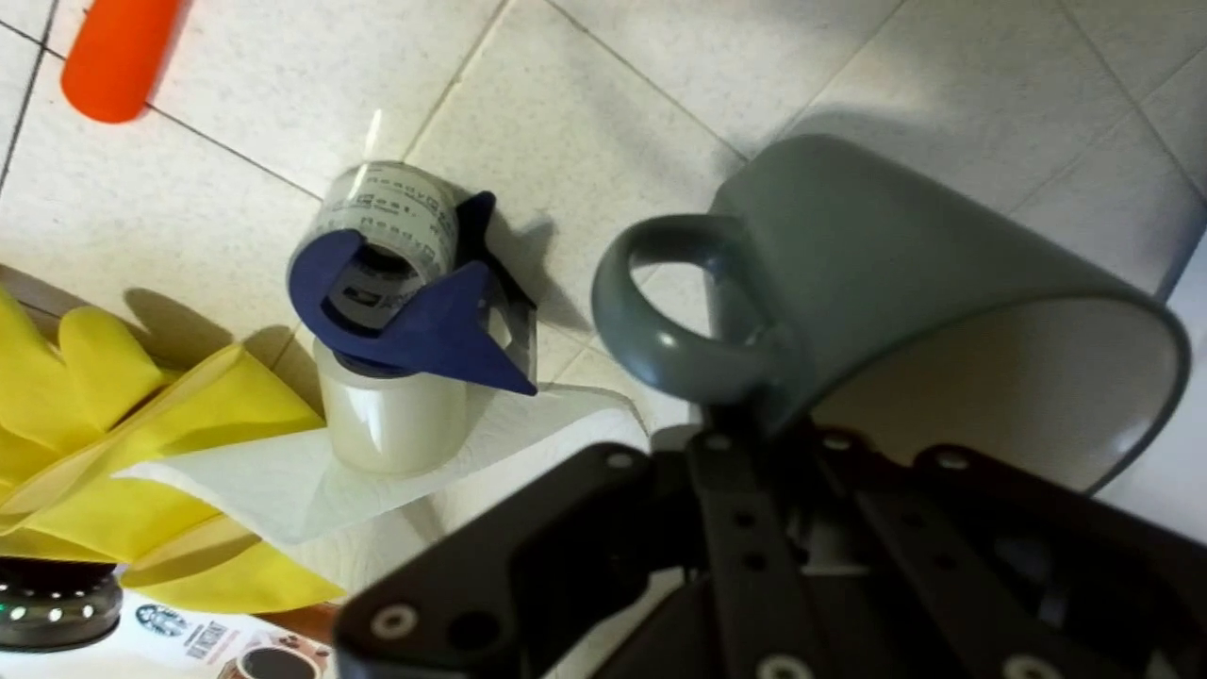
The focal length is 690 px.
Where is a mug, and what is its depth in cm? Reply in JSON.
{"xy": [916, 326], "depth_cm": 11.9}
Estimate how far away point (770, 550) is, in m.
0.091
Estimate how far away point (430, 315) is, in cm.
23.2
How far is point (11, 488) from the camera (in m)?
0.277
